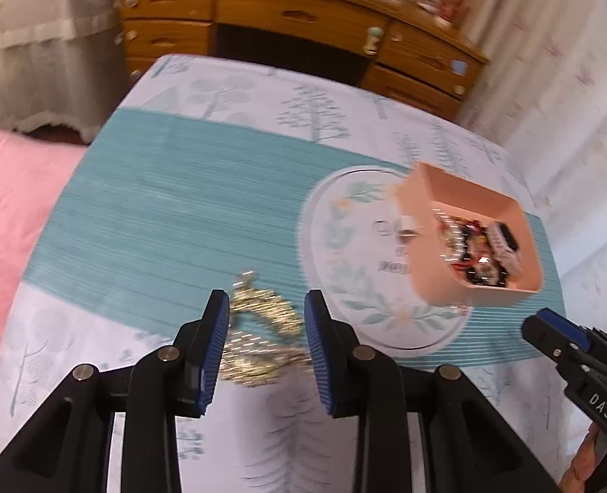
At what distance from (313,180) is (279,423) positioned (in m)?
0.22

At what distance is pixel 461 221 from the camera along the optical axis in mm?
291

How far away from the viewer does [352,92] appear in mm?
389

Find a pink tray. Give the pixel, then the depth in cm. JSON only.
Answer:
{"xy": [456, 194], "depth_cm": 30.3}

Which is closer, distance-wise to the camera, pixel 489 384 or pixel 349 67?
pixel 489 384

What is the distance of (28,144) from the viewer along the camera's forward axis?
35.0 centimetres

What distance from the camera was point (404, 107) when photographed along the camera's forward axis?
41.0 centimetres

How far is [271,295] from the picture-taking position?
8.43 inches

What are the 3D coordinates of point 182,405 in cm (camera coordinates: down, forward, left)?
(4.3, 6.4, 3.0)

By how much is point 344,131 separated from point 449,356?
27.5cm

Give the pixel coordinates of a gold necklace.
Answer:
[264, 331]

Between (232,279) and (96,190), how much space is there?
6.14 inches

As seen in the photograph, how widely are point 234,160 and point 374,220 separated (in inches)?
5.90

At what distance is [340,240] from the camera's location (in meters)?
0.26

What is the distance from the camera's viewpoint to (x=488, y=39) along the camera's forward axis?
638mm

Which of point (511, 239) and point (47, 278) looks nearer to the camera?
point (47, 278)

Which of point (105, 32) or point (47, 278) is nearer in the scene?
point (47, 278)

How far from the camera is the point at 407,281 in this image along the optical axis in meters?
0.26

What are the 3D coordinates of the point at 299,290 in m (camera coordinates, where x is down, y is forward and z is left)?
(0.034, 0.228, 0.003)
